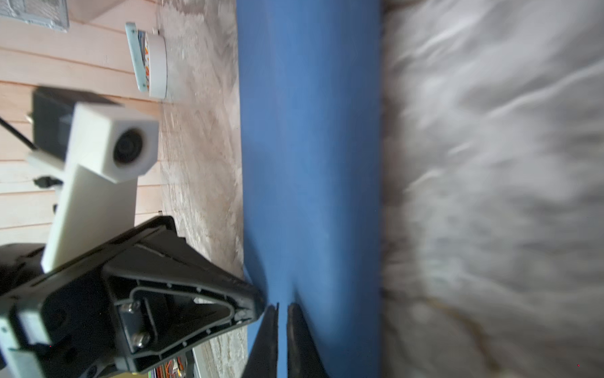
Depth to the slightly bulging paper at pixel <499, 159>, please.
[A] 7 cm
[B] 11 cm
[C] 17 cm
[D] 4 cm
D
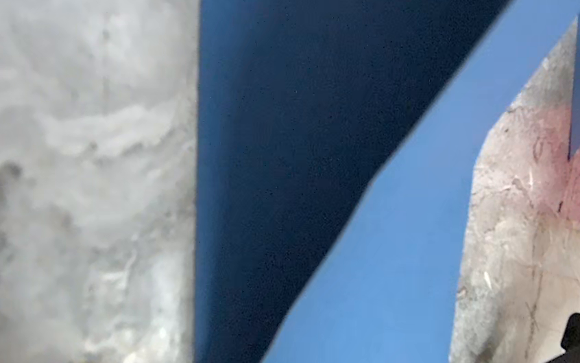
Depth to point <210, 194>, please.
[A] 7 cm
[B] 4 cm
A
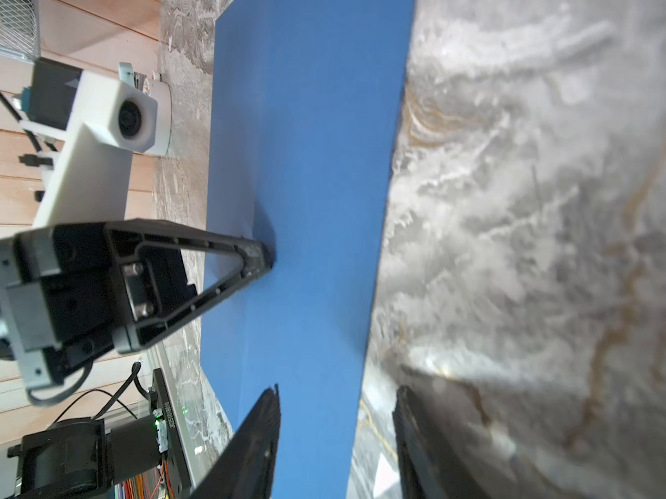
Depth to the paper at pixel <309, 172>, please.
[A] 28 cm
[B] 3 cm
[C] 13 cm
[D] 6 cm
C
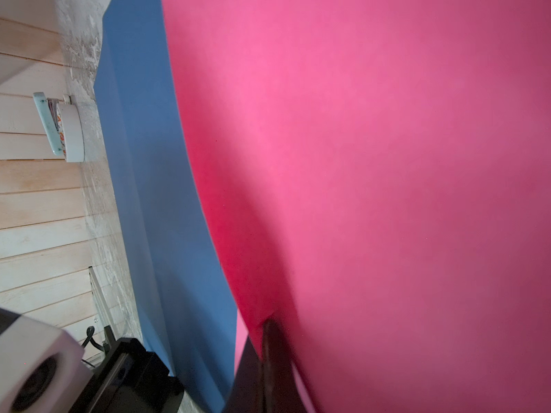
Depth to point <31, 45>, please.
[A] 42 cm
[B] 172 cm
[C] 84 cm
A
